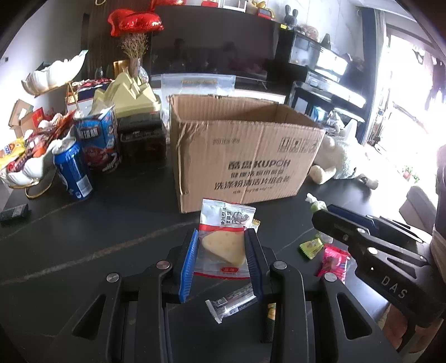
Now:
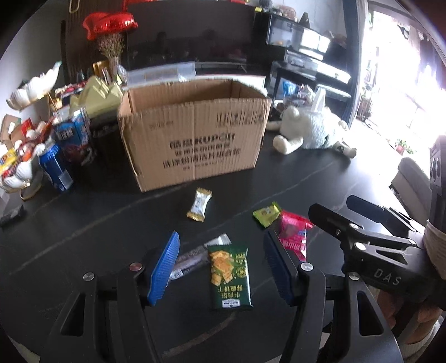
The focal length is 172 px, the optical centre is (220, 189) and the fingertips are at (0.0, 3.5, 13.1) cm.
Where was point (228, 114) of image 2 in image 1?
[290, 140]
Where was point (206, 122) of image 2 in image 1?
[270, 146]
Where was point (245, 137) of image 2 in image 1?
[297, 165]
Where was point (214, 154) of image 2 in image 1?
[267, 180]
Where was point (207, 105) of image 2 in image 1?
[275, 128]
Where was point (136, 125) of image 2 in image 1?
[198, 136]
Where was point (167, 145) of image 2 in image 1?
[225, 165]
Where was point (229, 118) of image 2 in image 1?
[290, 144]
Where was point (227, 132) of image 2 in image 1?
[284, 158]
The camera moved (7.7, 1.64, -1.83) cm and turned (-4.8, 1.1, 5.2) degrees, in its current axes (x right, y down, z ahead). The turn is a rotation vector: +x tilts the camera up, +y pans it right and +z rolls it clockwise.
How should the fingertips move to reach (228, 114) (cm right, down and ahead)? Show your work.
Match in image 1: (290, 140)
Lens distortion: too large to triangulate
Estimated depth ~ 23.3 cm
Right of the camera ~ 1.2 cm
Down from the camera ~ -11.0 cm
From the fingertips = (right, down, depth) - fingertips = (1.2, -11.0, 23.3) - (0.0, 3.5, 13.1) = (1.2, -14.5, 10.2) cm
Would closing now pinch that exact spot? no
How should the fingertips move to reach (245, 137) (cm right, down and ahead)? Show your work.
Match in image 1: (297, 165)
Lens distortion: too large to triangulate
Estimated depth ~ 28.1 cm
Right of the camera ~ 4.2 cm
Down from the camera ~ -8.8 cm
From the fingertips = (right, down, depth) - fingertips = (4.2, -8.8, 28.1) - (0.0, 3.5, 13.1) = (4.2, -12.3, 15.0) cm
Would closing now pinch that exact spot? no
